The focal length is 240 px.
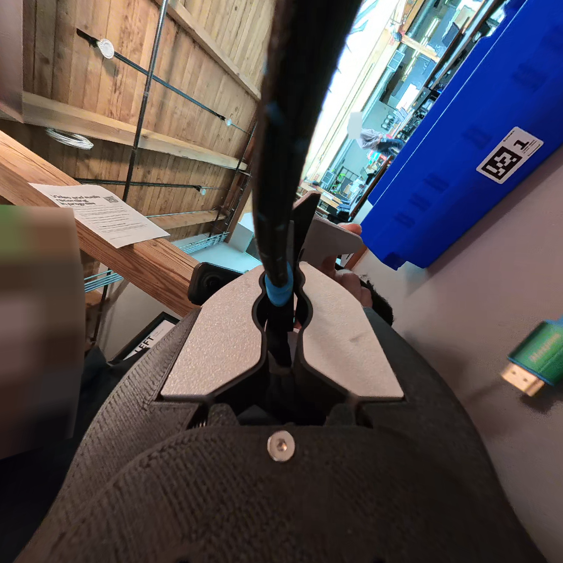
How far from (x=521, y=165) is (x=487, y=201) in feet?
0.119

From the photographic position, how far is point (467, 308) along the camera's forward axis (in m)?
0.197

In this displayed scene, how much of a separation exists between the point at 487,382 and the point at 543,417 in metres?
0.034

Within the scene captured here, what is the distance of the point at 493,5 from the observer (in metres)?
2.033

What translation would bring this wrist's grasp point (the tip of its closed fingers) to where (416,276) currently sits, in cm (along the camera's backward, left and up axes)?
(-17.1, -18.0, -0.1)

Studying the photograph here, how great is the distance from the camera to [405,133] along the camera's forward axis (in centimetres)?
477.3

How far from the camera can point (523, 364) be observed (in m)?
0.116

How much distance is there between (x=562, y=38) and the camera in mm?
177

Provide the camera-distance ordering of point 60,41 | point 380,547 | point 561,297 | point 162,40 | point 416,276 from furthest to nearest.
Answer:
point 162,40 → point 60,41 → point 416,276 → point 561,297 → point 380,547

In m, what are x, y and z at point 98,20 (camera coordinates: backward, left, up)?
(-2.003, 1.550, 2.209)

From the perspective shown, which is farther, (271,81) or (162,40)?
(162,40)

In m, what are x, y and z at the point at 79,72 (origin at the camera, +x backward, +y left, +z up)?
(-2.090, 1.787, 1.849)

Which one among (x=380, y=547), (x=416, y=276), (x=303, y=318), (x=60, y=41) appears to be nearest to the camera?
(x=380, y=547)

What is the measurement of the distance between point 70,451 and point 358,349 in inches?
14.25

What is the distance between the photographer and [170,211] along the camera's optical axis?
4.318 metres

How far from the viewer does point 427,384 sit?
6.6 cm

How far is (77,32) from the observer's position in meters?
1.885

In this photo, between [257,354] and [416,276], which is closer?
[257,354]

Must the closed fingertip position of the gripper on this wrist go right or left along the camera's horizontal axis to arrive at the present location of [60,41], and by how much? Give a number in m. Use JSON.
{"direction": "left", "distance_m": 1.752}

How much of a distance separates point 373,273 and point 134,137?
3155 mm

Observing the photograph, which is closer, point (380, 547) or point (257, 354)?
point (380, 547)

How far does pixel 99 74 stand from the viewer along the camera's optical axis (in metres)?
2.221

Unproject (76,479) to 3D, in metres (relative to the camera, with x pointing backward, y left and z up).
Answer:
(-0.048, 0.042, -0.040)

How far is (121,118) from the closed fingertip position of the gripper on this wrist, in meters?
3.535

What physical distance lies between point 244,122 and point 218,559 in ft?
18.758

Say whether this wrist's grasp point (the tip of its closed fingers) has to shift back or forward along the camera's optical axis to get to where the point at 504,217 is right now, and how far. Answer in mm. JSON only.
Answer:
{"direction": "forward", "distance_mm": 78}

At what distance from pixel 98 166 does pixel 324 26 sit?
3637 millimetres
